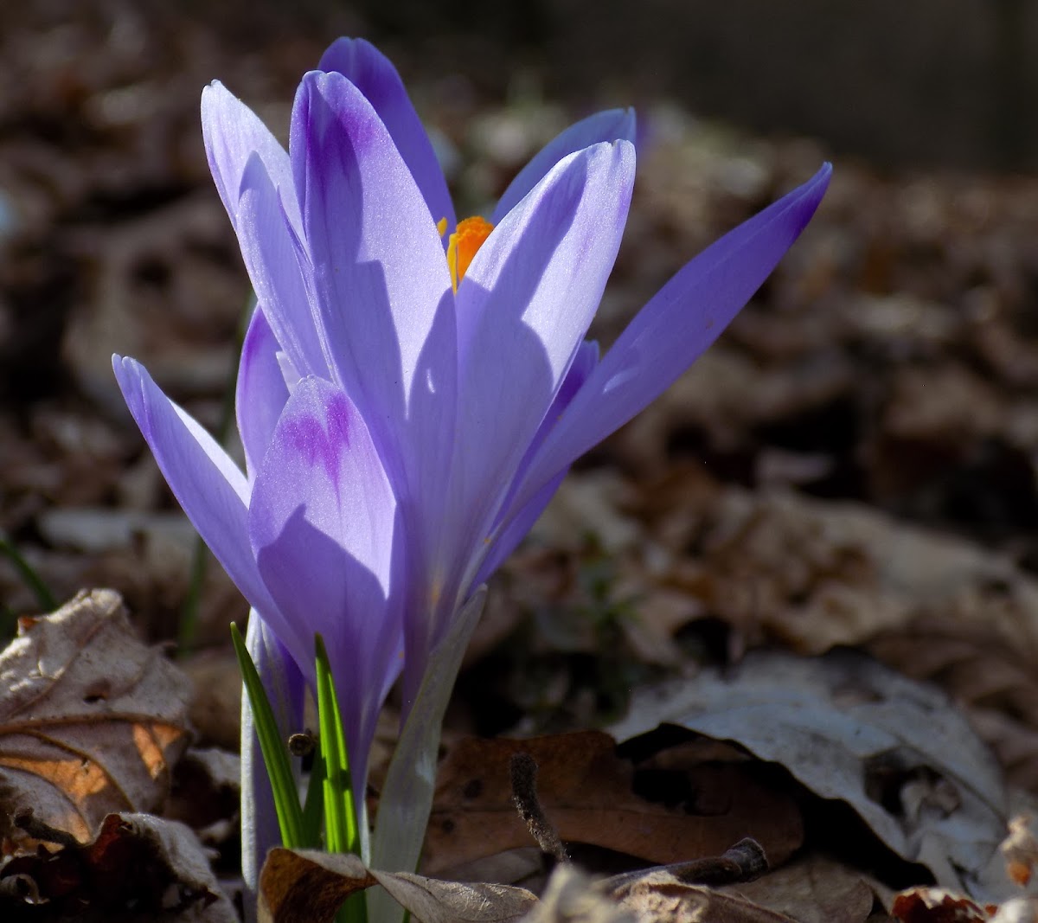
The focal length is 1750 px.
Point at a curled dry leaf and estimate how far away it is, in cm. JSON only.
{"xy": [855, 750], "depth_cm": 19.4}
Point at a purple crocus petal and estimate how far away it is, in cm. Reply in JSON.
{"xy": [530, 319], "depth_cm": 14.4}
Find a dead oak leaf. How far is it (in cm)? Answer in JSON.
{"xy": [597, 805], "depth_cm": 18.5}
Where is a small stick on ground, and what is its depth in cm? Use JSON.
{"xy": [534, 807], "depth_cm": 15.8}
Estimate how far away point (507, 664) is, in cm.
26.3
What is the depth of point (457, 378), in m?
0.147
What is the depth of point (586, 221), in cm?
14.4
